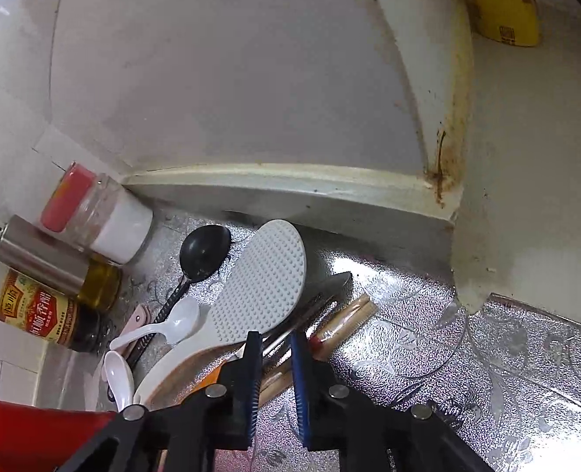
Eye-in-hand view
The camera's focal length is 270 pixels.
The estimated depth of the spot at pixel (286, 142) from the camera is 0.11 metres.
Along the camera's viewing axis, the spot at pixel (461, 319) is 0.10 metres out.
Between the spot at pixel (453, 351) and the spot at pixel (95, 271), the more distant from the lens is the spot at pixel (95, 271).
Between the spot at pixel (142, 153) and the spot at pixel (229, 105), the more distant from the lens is the spot at pixel (142, 153).
